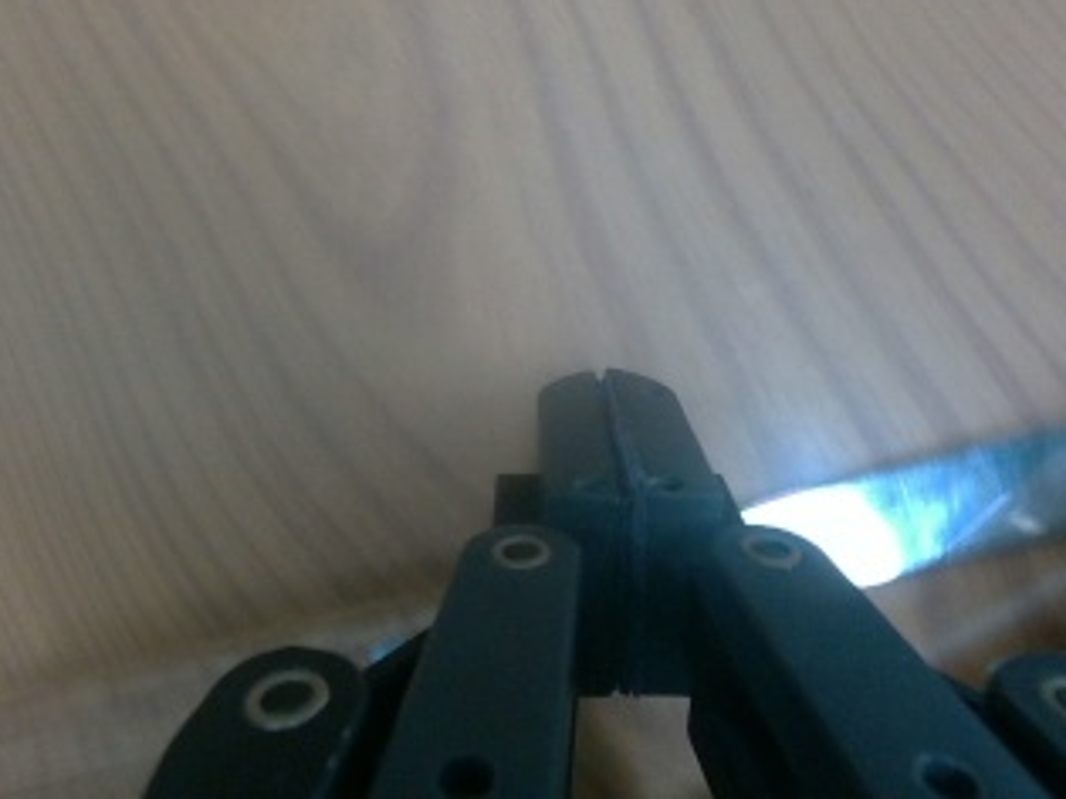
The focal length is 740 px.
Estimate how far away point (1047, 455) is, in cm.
10.8
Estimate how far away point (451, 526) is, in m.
0.113
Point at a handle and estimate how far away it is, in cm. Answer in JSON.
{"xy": [123, 709], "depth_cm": 11.3}
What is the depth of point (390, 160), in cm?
11.9
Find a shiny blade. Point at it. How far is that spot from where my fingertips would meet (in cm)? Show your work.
Where the fingertips would meet: at (591, 435), depth ≈ 11.2 cm
Shiny blade: at (1003, 479), depth ≈ 10.8 cm
Forward = object depth − fingertip depth = 10.8 − 11.2 = -0.4 cm
Right of the fingertips ≈ 6.1 cm
Down from the fingertips ≈ 0.6 cm
Total distance = √(forward² + right² + down²) = √((-0.4)² + 6.1² + 0.6²) = 6.1 cm
